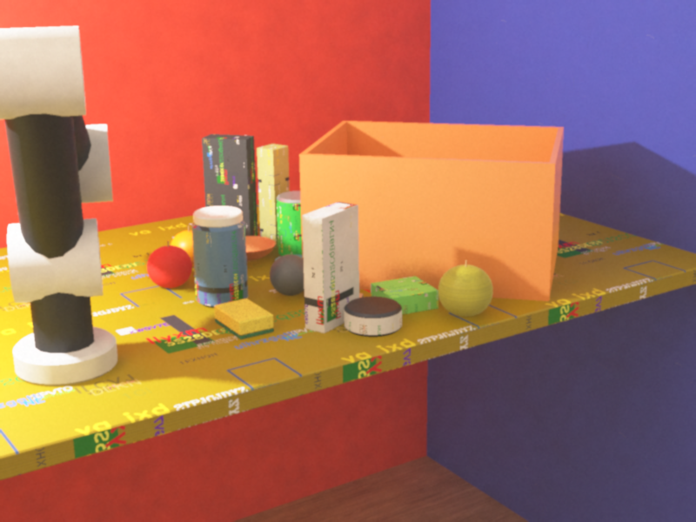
How far from the camera would you say the sponge @ x=244, y=318 is? Answer in a sentence.
Relative to the camera, the sponge @ x=244, y=318 sits at a depth of 1.56 m.
Based on this photo, what's the distance between the sponge @ x=244, y=318 and the can @ x=372, y=316? Answer in a sentence.
The real-world distance between the sponge @ x=244, y=318 and the can @ x=372, y=316 is approximately 0.19 m.
Depth of the box @ x=408, y=293 from the viewer? Answer in a sentence.
In this image, the depth of the box @ x=408, y=293 is roughly 1.65 m.
Which one's nearer, the can @ x=372, y=316 or the spot at x=299, y=412? Answer in a sentence.
Of the can @ x=372, y=316 and the spot at x=299, y=412, the one in front from the camera's view is the can @ x=372, y=316.
The spot at x=652, y=488 or the spot at x=529, y=271, farther from camera? Answer in a sentence.
Of the pair the spot at x=652, y=488 and the spot at x=529, y=271, the one farther out is the spot at x=652, y=488.
Can you tell how far the spot at x=297, y=176 is from the camera? Answer in a sentence.
The distance between the lens and the spot at x=297, y=176 is 2.34 m.
Quick one: the spot at x=445, y=44 nearer the lens than the spot at x=51, y=359? Reply YES or NO.
NO
How far apart, point to point, are the spot at x=446, y=254 and the box @ x=408, y=293? Answer in a sentence.
As the crow flies, the spot at x=446, y=254 to the box @ x=408, y=293 is 0.11 m.
